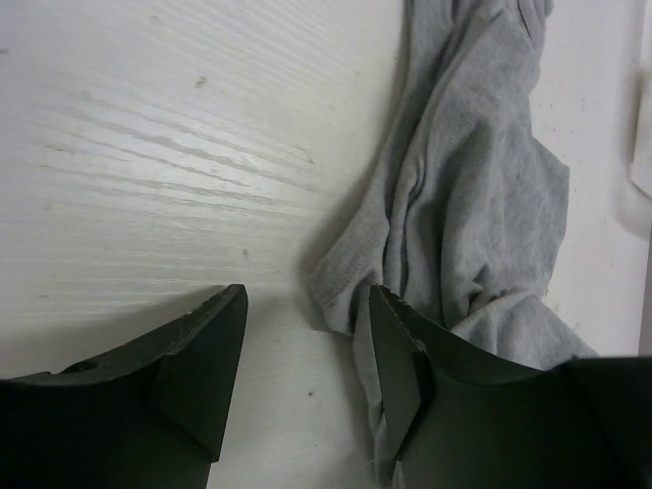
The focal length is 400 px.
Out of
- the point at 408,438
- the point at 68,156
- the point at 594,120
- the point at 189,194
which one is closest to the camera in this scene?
the point at 408,438

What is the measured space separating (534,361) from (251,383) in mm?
153

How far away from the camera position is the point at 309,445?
0.183 meters

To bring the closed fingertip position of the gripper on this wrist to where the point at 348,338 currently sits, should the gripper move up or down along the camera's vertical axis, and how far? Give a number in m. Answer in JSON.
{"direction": "down", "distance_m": 0.027}

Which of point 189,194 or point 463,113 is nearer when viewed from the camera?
point 189,194

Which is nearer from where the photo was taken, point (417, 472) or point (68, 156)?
point (417, 472)

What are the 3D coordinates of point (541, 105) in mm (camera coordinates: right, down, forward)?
(180, -117, 317)

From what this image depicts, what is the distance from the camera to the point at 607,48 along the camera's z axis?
0.409 metres

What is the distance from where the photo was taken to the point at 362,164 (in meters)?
0.192

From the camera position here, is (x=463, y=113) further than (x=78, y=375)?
Yes

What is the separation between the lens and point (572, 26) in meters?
0.347

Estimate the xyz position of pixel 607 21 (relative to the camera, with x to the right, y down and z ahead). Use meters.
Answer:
(0.296, -0.234, 0.404)

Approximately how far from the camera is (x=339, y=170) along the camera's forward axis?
183mm

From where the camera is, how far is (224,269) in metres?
0.150

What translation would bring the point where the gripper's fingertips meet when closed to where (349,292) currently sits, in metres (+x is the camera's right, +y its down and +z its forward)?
(0.018, 0.002, 0.021)

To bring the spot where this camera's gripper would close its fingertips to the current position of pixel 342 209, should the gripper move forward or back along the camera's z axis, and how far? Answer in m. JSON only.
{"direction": "forward", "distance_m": 0.037}

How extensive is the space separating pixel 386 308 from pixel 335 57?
0.398 feet

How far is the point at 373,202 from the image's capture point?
181mm

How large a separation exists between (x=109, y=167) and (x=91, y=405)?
0.091m

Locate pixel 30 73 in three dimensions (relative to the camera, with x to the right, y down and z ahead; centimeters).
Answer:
(-8.0, -4.9, 10.8)

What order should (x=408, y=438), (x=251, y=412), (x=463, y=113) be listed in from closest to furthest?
(x=408, y=438) < (x=251, y=412) < (x=463, y=113)

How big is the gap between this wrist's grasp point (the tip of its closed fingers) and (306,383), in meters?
0.053

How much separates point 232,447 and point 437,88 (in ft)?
0.608

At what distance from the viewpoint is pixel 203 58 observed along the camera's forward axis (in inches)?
5.46

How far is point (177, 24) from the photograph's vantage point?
13.2 cm

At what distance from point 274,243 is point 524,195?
7.74 inches

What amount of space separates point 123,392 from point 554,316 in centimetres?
23.1
